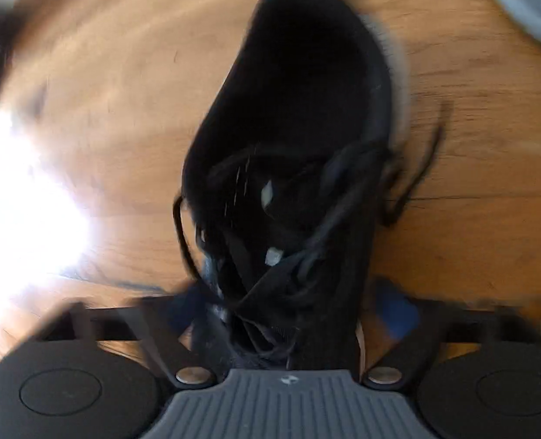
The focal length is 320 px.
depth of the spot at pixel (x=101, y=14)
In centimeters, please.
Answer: roughly 24.6cm
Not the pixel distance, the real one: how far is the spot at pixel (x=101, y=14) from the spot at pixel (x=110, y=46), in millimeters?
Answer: roughly 66mm
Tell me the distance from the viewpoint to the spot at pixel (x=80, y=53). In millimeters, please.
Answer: roughly 250mm
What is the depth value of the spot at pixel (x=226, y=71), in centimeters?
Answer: roughly 18.1cm
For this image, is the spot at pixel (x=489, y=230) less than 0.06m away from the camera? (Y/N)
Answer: N
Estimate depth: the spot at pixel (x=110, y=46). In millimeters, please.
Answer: roughly 230mm
